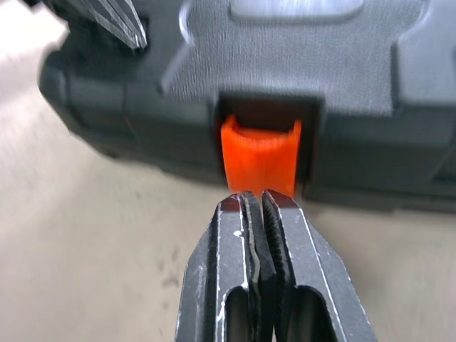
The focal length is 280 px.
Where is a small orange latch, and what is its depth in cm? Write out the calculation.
Pixel: (260, 158)
Edge pixels: (223, 153), (296, 159)
Apparent size = sqrt((296 - 223)^2 + (159 - 153)^2) = 73 px
Actual size ≈ 2.9 cm
Distance = focal length * actual size / apparent size = 280 * 2.9 / 73 = 11.1 cm
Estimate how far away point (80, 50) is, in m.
0.142
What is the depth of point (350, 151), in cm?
10.0
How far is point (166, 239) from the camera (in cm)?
15.0
